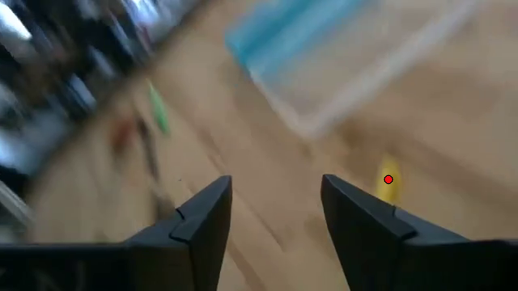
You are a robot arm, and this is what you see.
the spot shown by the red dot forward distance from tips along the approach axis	9 cm
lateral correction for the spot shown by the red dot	9 cm to the right
